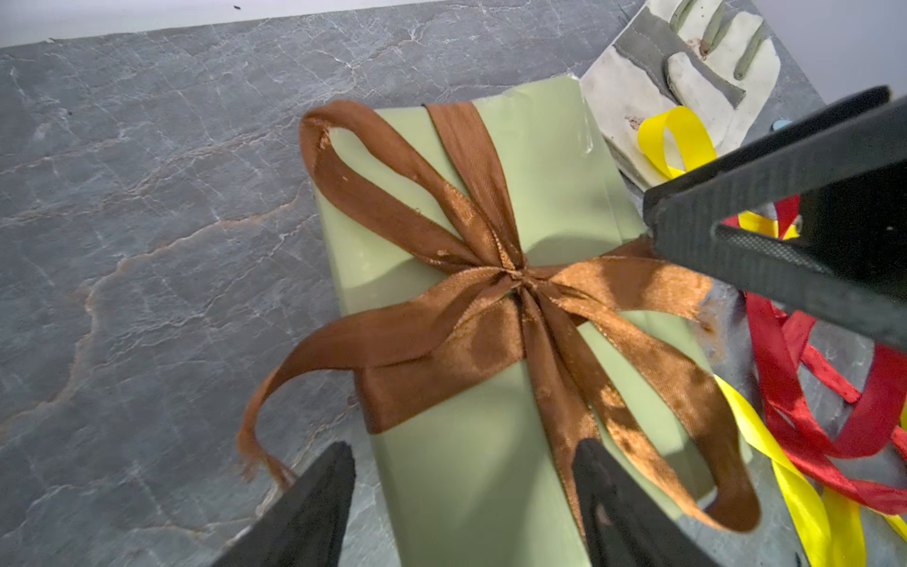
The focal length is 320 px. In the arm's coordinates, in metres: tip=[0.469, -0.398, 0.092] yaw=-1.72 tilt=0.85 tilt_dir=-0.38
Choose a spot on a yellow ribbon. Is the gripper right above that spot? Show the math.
Yellow ribbon: at (826, 518)
Spot straight below the gripper: (455, 458)
Error right in the image ≈ 0.240 m
Error up in the image ≈ -0.047 m
Image right, in the arm's axes = (cos(yaw), sin(yaw)) = (cos(-1.72), sin(-1.72)) = (-0.149, -0.989)
Image up, in the arm's axes = (-sin(yaw), cos(yaw)) = (0.989, -0.149)
Move = error right × image right + error up × image up = 0.240 × (-0.149, -0.989) + (-0.047) × (0.989, -0.149) = (-0.082, -0.230) m
Target = tip + move = (0.469, -0.398) + (-0.082, -0.230) = (0.387, -0.628) m
Distance to move = √((-0.082)² + (-0.230)²) = 0.244 m
Lined up (within 0.02 m)? 0.244 ≥ 0.02, so no
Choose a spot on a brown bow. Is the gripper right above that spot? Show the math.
Brown bow: at (505, 310)
Spot straight below the gripper: (455, 458)
Error right in the image ≈ 0.017 m
Error up in the image ≈ 0.043 m
Image right, in the arm's axes = (cos(yaw), sin(yaw)) = (cos(-1.72), sin(-1.72)) = (-0.149, -0.989)
Image up, in the arm's axes = (-sin(yaw), cos(yaw)) = (0.989, -0.149)
Move = error right × image right + error up × image up = 0.017 × (-0.149, -0.989) + 0.043 × (0.989, -0.149) = (0.040, -0.023) m
Target = tip + move = (0.469, -0.398) + (0.040, -0.023) = (0.509, -0.421) m
Distance to move = √(0.040² + (-0.023)²) = 0.046 m
Lined up (within 0.02 m)? 0.046 ≥ 0.02, so no
